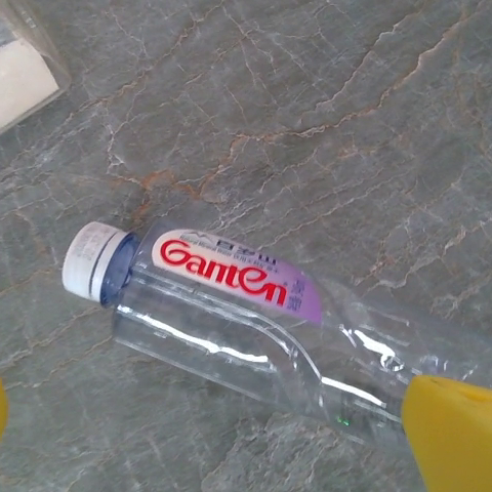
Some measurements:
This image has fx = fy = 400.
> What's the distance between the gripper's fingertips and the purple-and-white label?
2.3 in
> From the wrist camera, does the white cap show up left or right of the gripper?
Left
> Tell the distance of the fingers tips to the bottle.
2.0 in
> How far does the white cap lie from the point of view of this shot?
6.2 in
